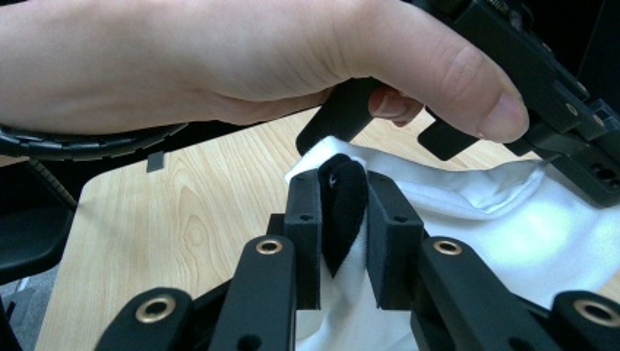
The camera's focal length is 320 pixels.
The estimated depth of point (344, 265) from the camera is 85 millimeters.
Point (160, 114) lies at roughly 117 millimeters from the camera.
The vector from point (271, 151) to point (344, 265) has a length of 337 millimeters.
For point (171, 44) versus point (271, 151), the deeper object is point (271, 151).
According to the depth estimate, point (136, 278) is 272 millimeters from the camera.
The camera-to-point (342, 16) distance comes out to 83 millimeters.
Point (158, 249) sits 296 millimeters from the camera.
